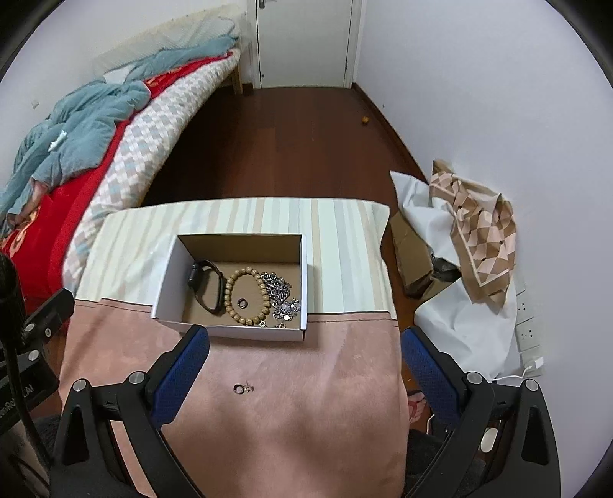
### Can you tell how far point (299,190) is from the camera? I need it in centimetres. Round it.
That's 104 centimetres.

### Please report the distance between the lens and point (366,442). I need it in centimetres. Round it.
It's roughly 23 centimetres from the lens.

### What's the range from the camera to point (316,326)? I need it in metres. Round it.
The depth is 0.31 metres.

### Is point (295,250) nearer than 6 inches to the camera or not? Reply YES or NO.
NO

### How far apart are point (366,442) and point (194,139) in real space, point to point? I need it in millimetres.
About 1677 millimetres apart.

